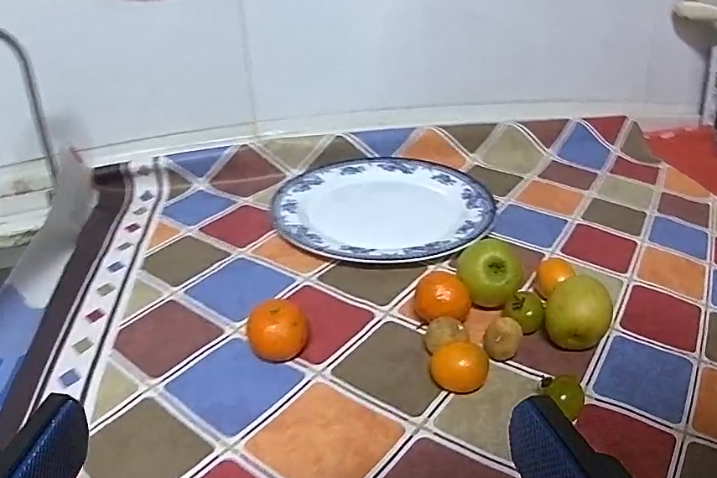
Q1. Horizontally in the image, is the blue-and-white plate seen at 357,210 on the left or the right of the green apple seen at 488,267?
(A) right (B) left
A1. B

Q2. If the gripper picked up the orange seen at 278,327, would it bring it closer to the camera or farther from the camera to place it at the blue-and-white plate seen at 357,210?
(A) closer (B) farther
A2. B

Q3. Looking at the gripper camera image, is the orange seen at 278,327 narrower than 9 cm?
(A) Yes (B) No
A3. A

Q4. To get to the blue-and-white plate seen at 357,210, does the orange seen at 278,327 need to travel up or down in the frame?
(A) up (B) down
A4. A

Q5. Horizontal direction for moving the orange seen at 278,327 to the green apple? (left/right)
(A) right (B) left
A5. A

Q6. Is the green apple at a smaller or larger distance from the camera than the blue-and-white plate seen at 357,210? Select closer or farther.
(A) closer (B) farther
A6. A

